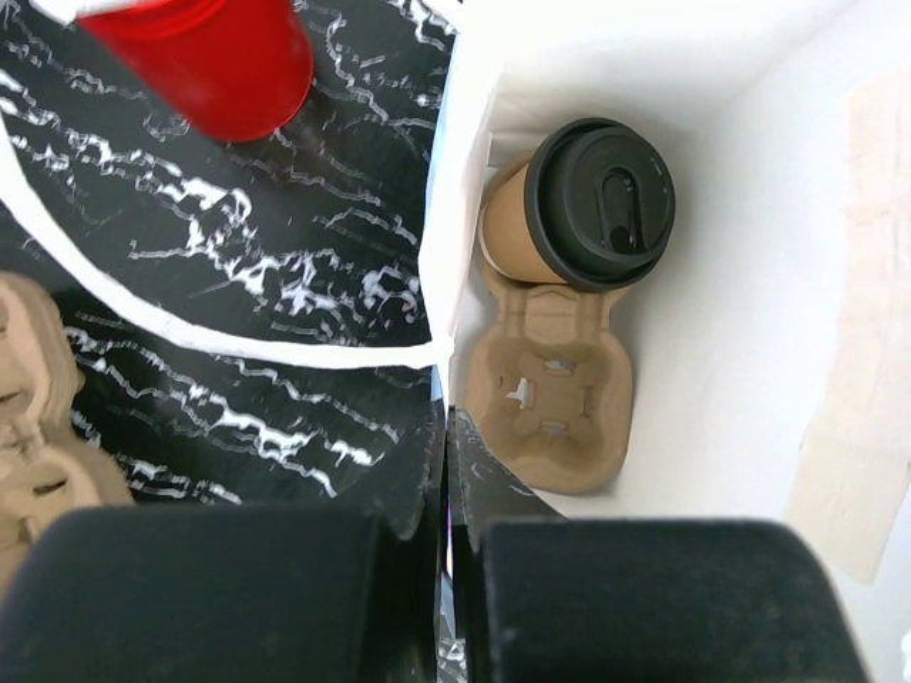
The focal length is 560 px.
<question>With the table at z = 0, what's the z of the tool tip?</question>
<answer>The tips are 24.8 cm up.</answer>
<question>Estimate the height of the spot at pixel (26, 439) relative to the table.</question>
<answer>Its height is 6.5 cm.</answer>
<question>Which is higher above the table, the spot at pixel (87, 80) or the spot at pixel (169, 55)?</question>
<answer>The spot at pixel (169, 55) is higher.</answer>
